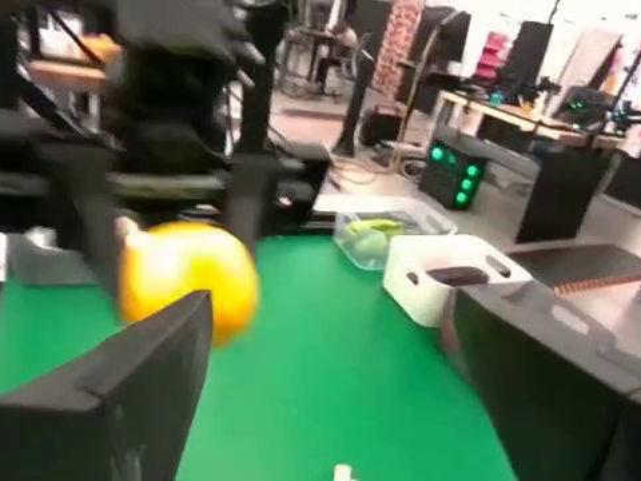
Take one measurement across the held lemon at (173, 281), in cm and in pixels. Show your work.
Physical size ≈ 4.9 cm
Endpoints: (119, 279), (258, 286)
Size in pixels = √((258 − 119)² + (286 − 279)²) = 139 px
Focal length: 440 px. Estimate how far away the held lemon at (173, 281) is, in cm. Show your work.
Distance from the camera = focal length × physical size / size in pixels = 440 × 4.9 / 139 = 15.5 cm
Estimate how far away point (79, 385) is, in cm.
6.1
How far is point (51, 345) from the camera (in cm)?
51.2
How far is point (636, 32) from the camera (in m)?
3.50
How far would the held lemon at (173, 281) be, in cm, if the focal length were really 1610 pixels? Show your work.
Distance from the camera = focal length × physical size / size in pixels = 1610 × 4.9 / 139 = 56.8 cm
